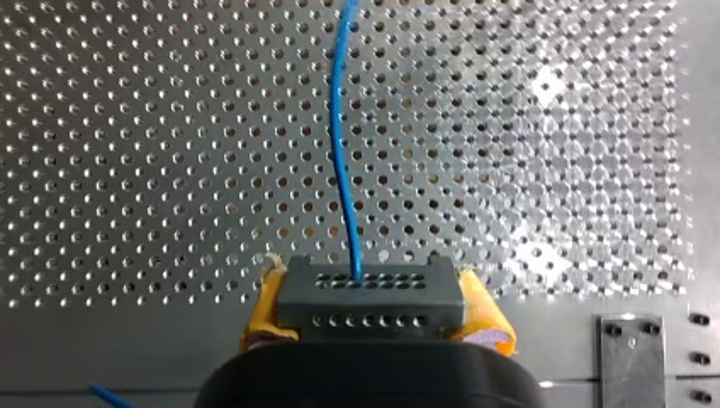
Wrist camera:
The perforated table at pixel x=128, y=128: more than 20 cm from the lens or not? Yes
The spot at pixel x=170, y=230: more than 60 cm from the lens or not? No
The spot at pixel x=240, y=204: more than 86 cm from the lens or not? No
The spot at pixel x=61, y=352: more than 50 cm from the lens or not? No
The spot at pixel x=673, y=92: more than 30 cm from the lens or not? Yes
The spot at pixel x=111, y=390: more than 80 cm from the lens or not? No
